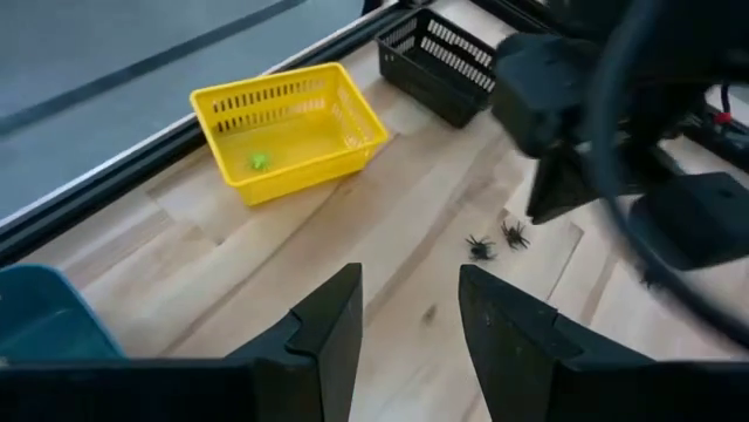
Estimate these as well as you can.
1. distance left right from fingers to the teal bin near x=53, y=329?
Left 24.5 centimetres
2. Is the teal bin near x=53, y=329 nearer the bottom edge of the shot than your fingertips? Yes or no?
Yes
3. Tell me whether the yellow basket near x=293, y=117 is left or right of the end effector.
Left
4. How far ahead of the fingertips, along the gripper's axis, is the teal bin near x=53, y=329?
12.9 centimetres
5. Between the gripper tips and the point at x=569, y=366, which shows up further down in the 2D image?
The point at x=569, y=366
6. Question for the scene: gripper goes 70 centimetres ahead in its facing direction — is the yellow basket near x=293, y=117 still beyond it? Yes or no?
No
